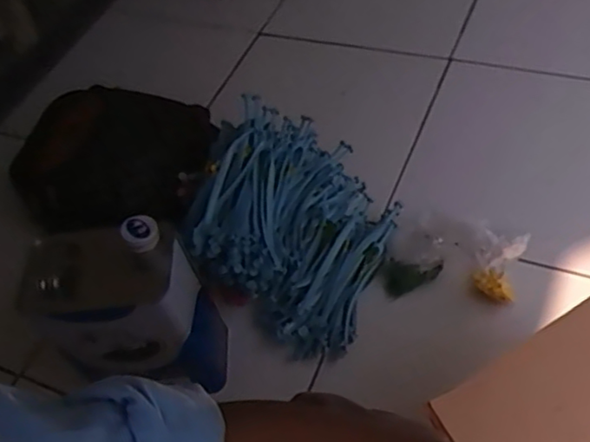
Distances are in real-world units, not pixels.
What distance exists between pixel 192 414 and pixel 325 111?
31.12 inches

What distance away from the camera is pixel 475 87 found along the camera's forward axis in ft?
3.383

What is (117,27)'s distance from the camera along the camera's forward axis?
112.3 cm

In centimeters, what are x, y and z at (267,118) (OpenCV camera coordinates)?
(-3.6, -13.5, 81.5)

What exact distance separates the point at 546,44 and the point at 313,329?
824mm

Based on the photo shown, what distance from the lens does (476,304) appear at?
0.821 m

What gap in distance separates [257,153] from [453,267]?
0.302 meters

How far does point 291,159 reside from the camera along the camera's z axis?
82.1 centimetres

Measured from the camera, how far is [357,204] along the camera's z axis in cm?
85.7

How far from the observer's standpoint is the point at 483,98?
1.017m

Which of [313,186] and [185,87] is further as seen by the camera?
[185,87]

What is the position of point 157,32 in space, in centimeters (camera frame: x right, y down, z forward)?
(-25.1, -34.5, 113.4)

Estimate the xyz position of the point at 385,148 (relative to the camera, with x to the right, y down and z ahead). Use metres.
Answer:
(0.146, -0.117, 1.000)

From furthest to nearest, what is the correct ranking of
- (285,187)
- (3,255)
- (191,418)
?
1. (3,255)
2. (285,187)
3. (191,418)

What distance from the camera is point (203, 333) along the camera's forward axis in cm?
82.9

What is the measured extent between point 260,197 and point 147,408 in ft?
1.652

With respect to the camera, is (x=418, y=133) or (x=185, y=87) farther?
(x=185, y=87)

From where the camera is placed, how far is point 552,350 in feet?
1.700

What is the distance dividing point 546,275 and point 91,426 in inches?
27.08

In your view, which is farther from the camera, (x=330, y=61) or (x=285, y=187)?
(x=330, y=61)

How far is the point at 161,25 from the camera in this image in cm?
112.9

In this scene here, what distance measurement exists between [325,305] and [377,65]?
477mm

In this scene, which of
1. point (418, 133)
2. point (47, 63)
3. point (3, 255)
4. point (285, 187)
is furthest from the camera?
point (47, 63)
